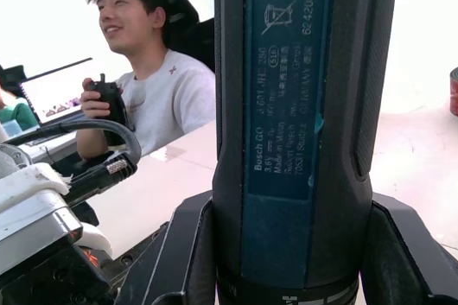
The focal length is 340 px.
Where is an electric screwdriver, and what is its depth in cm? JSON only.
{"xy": [302, 49], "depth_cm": 6.1}
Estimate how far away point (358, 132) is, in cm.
6.7
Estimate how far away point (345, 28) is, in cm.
6.0
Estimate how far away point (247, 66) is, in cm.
6.4
